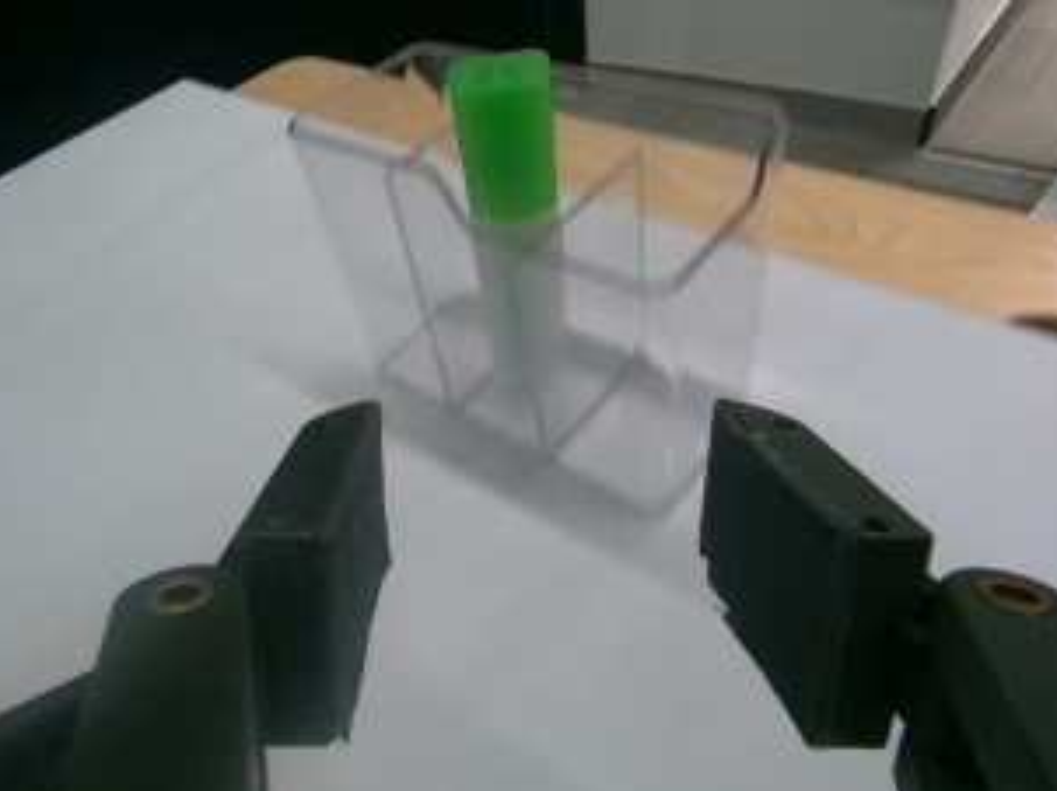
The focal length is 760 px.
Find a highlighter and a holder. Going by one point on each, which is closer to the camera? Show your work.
Highlighter: at (498, 82), depth ≈ 21.9 cm
Holder: at (631, 365), depth ≈ 19.8 cm
Compare the depths: 19.8 < 21.9
Closer: holder
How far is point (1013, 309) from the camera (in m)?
0.290
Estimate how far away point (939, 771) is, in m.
0.067
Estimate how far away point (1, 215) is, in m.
0.440
